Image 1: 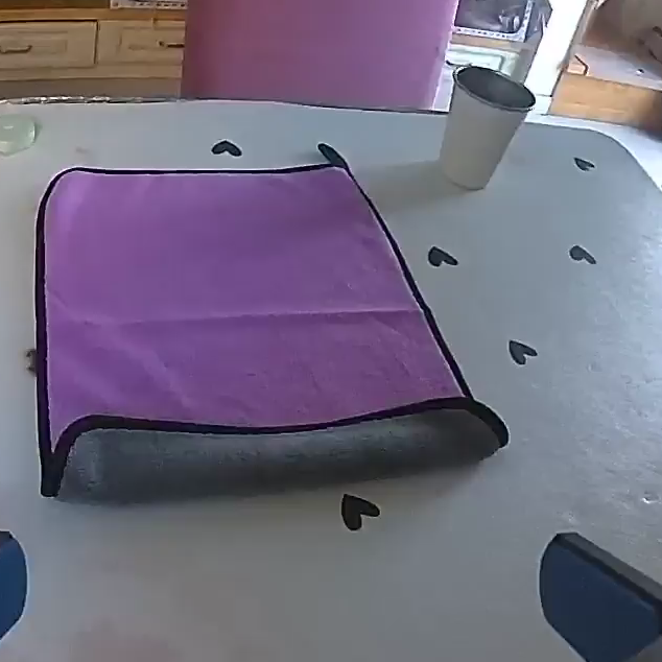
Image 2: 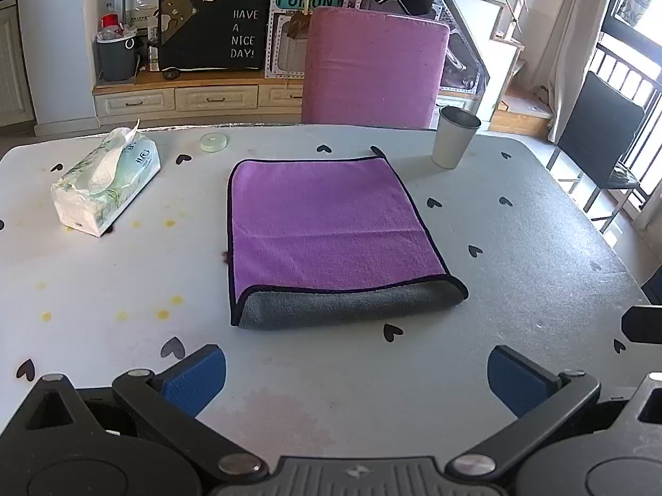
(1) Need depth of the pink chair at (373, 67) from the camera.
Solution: approximately 1.874 metres
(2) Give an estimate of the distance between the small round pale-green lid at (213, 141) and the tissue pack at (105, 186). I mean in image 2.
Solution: approximately 0.238 metres
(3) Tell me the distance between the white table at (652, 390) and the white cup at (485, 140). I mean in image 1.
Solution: approximately 0.279 metres
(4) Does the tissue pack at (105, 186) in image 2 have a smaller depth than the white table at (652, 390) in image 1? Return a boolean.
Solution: true
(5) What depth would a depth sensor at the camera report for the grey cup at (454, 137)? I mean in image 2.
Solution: approximately 0.688 metres
